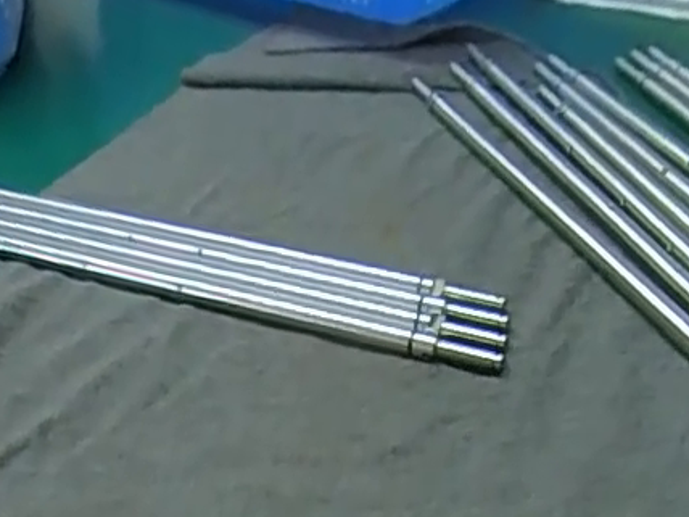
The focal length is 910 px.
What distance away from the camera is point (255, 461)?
23.9 centimetres

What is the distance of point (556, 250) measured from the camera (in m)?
0.293

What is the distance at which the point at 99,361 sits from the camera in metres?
0.277

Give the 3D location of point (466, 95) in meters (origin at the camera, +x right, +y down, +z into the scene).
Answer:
(0.051, -0.068, 0.380)

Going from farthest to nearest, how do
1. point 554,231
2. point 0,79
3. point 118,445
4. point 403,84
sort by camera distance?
point 0,79 > point 403,84 > point 554,231 > point 118,445

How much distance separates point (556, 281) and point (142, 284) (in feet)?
0.439

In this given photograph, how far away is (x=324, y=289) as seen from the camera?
284 mm

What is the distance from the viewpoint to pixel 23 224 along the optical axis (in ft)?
1.122

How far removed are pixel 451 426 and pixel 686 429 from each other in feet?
0.199

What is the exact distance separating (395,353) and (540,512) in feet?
0.223

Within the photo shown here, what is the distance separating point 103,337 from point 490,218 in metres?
0.133

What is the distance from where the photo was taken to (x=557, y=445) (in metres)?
0.227

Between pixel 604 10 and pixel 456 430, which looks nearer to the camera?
pixel 456 430

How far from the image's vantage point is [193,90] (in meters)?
0.422

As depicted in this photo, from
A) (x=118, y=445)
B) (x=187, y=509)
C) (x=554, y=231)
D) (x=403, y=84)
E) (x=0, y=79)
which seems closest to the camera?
(x=187, y=509)

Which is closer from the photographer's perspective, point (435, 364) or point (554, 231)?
point (435, 364)

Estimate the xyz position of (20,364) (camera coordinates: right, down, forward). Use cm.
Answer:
(-9.6, 3.2, 28.1)

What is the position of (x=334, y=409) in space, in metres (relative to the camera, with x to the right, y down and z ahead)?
(-0.003, 0.042, 0.249)

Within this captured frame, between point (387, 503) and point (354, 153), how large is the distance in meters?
0.176

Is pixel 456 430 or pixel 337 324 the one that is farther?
pixel 337 324

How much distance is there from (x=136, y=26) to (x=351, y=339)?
332mm

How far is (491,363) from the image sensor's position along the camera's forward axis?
0.828 ft

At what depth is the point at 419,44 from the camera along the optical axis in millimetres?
436
